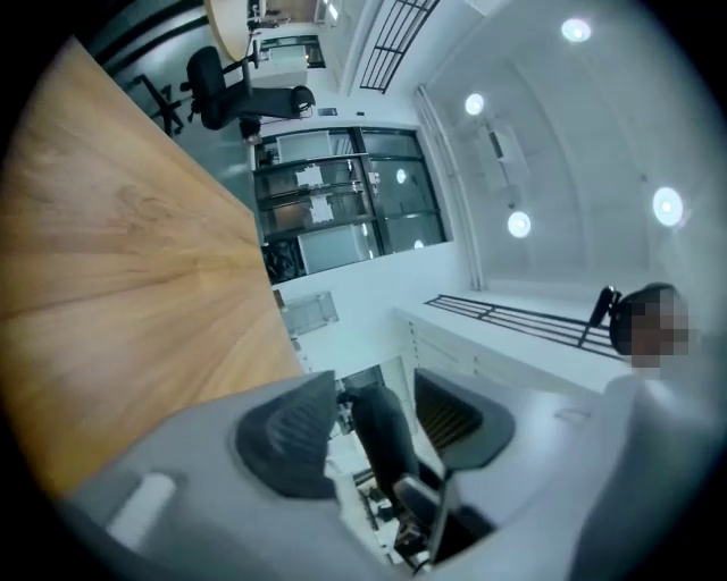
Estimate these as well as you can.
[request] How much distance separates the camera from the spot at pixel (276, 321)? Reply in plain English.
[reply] Relative to the camera, the spot at pixel (276, 321) sits at a depth of 0.68 m.
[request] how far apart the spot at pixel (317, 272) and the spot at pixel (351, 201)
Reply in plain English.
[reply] The estimated distance from the spot at pixel (351, 201) to the spot at pixel (317, 272) is 1.73 m.
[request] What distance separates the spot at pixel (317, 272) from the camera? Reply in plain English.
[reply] The spot at pixel (317, 272) has a depth from the camera of 3.09 m.
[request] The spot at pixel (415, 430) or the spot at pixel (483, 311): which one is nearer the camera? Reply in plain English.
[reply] Of the spot at pixel (415, 430) and the spot at pixel (483, 311), the camera is closer to the spot at pixel (483, 311).
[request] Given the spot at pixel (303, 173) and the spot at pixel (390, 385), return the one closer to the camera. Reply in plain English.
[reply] The nearer to the camera, of the spot at pixel (303, 173) and the spot at pixel (390, 385), is the spot at pixel (303, 173).
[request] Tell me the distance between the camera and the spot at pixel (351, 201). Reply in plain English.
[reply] Seen from the camera, the spot at pixel (351, 201) lies at a depth of 3.45 m.
